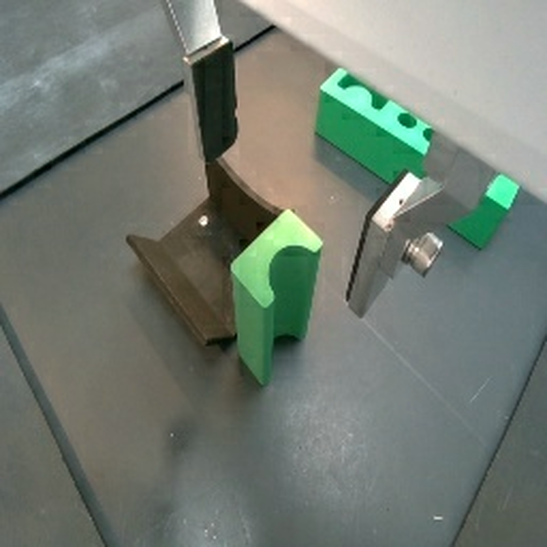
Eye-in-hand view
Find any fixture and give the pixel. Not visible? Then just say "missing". (204, 259)
